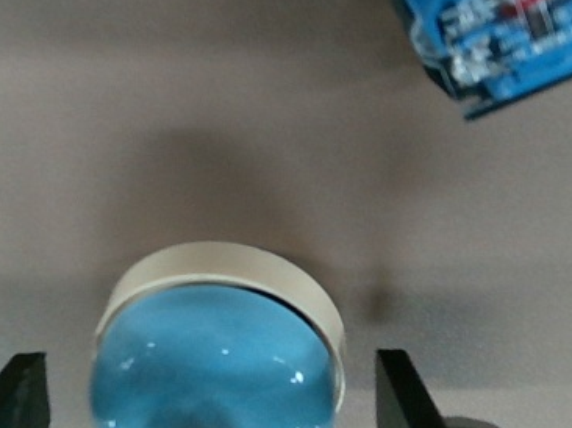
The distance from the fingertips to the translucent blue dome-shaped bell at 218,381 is 4.3 centimeters.
